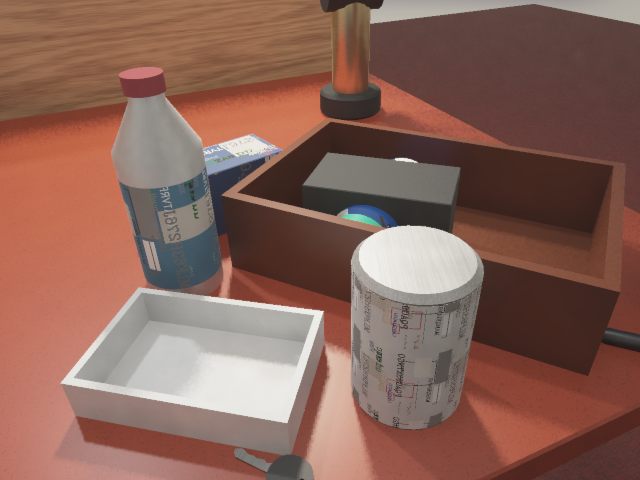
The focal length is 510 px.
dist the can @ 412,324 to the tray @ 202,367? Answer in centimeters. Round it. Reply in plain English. Best guess: 17 centimetres.
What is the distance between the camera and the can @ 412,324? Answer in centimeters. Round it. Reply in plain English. Approximately 27 centimetres.
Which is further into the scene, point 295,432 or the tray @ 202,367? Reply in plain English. The tray @ 202,367 is more distant.
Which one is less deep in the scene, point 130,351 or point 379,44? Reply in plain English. Pretty sure it's point 130,351.
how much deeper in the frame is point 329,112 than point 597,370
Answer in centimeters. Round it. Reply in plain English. Point 329,112 is 42 centimetres farther back.
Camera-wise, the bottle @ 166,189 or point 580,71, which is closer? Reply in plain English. The bottle @ 166,189 is nearer.
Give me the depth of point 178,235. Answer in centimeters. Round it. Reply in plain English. Its depth is about 40 centimetres.
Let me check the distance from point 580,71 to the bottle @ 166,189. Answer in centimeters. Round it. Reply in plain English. That's roughly 386 centimetres.
